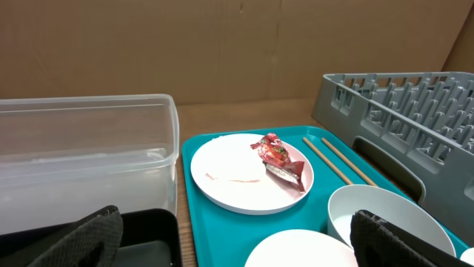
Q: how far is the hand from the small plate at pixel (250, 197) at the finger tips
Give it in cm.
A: 24.5 centimeters
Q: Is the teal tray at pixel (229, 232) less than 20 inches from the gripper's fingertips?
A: yep
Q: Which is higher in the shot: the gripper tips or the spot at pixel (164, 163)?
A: the spot at pixel (164, 163)
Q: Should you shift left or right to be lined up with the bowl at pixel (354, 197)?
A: right
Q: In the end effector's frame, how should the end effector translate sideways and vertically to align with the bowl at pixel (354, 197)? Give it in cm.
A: right 14.8 centimeters / down 13.4 centimeters
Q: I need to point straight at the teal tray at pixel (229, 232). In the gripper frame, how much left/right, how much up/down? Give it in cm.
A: left 0.9 centimeters / down 16.0 centimeters
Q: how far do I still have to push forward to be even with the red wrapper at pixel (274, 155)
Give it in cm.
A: 26.6 centimeters
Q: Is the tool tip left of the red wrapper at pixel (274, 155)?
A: yep
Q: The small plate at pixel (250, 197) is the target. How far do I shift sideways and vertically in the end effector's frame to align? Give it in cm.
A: right 1.8 centimeters / down 15.4 centimeters
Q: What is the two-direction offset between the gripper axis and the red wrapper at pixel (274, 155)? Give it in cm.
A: right 5.9 centimeters / down 13.1 centimeters
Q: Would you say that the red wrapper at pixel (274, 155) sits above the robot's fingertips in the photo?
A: yep
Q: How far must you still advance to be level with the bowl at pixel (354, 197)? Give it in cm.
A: 16.7 centimeters
